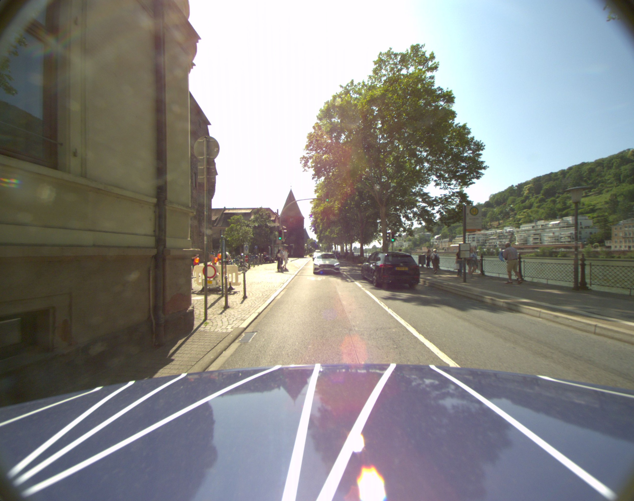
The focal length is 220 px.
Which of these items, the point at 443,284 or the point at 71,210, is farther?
the point at 443,284

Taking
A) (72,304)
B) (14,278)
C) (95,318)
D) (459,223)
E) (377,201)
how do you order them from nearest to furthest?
(14,278) → (72,304) → (95,318) → (459,223) → (377,201)

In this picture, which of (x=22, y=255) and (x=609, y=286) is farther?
(x=609, y=286)

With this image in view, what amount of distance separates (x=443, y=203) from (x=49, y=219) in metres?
25.4

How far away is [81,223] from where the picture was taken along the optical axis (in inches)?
105

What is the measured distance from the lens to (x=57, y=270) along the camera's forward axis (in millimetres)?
2346

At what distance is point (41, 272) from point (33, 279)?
124 mm

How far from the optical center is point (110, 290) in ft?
9.72

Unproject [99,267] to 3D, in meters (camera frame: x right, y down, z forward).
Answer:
(-2.69, 0.17, 2.73)

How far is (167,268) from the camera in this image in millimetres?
3787

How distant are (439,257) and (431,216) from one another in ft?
30.4

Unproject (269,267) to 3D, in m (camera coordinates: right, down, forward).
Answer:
(-4.57, 1.31, 20.69)

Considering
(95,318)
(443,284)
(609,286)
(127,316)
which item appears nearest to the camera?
(95,318)

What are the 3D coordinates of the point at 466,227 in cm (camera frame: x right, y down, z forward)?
(657, -110, 984)

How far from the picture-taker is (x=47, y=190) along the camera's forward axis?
230 centimetres

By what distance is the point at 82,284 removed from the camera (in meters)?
2.65

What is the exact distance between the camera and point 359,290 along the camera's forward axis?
9.48 metres

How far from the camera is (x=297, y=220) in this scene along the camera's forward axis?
64.2m

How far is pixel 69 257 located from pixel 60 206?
0.57m

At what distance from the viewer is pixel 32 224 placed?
88.6 inches

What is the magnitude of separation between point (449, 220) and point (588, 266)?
12.1 m

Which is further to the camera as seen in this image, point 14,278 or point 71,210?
point 71,210

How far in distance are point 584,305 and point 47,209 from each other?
38.1ft
